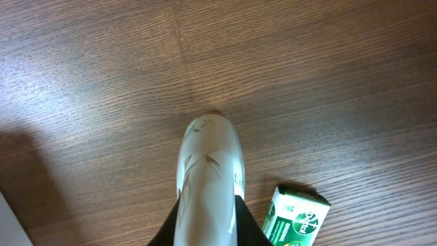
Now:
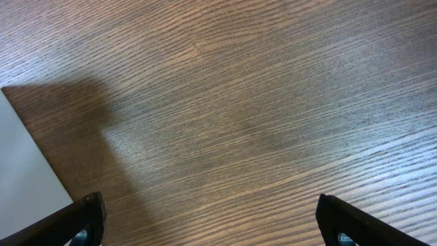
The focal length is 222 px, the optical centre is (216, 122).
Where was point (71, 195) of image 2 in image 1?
[18, 218]
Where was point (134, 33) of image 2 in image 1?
[79, 102]
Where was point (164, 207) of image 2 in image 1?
[96, 230]
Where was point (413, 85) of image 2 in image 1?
[279, 160]
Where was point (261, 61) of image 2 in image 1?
[173, 134]
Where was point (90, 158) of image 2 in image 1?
[38, 190]
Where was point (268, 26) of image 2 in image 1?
[180, 110]
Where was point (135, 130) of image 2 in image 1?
[76, 172]
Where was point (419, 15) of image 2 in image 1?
[283, 115]
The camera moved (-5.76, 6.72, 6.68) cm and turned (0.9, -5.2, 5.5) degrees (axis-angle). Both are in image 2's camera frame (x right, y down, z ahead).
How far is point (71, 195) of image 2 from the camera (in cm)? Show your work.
Match in image 1: (18, 218)
Lens distortion: small
Without the rotation = (18, 218) rotated by (-0.9, 5.2, -5.5) degrees = (60, 232)
Disparity in y = 232 − 195 = 37 px
Pixels from centre = 232 − 122 = 110 px
Depth = (focal length × move down − pixels from centre × move ahead) ÷ disparity = (222 × 6.72 − 110 × 6.68) ÷ 37 = (1491.84 − 734.8) ÷ 37 = 757.04 ÷ 37 = 20.5 cm
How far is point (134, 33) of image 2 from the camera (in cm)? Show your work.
Match in image 1: (79, 102)
Lens distortion: small
Without the rotation = (79, 102) rotated by (-0.9, 5.2, -5.5) degrees = (104, 118)
Disparity in y = 118 − 33 = 85 px
Pixels from centre = 118 − 122 = -4 px
Depth = (focal length × move down − pixels from centre × move ahead) ÷ disparity = (222 × 6.72 − (-4) × 6.68) ÷ 85 = (1491.84 − (-26.72)) ÷ 85 = 1518.56 ÷ 85 = 17.9 cm
